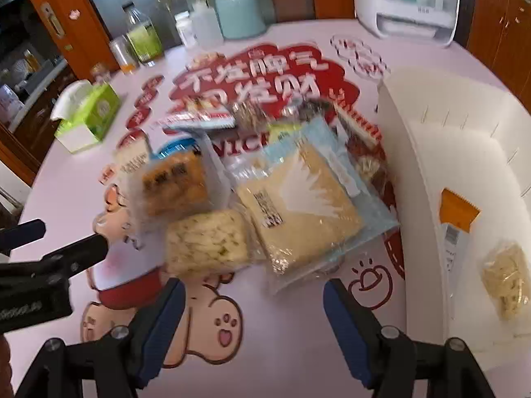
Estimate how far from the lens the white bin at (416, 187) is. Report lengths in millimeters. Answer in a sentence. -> Relative to the camera, the white bin at (416, 187) sits at a depth of 170 millimeters.
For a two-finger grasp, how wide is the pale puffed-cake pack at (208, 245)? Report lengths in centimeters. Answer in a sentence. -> The pale puffed-cake pack at (208, 245) has a width of 5.8 centimeters.
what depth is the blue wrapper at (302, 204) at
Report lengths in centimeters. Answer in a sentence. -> The depth of the blue wrapper at (302, 204) is 22.4 centimeters.
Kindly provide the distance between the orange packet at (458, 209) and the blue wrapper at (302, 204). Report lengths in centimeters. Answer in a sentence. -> The actual distance between the orange packet at (458, 209) and the blue wrapper at (302, 204) is close to 17.5 centimeters.
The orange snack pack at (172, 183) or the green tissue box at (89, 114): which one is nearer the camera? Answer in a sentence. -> Of the two, the orange snack pack at (172, 183) and the green tissue box at (89, 114), the one nearest the camera is the orange snack pack.
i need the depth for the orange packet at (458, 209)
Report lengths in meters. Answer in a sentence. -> The range from the camera to the orange packet at (458, 209) is 0.201 meters.
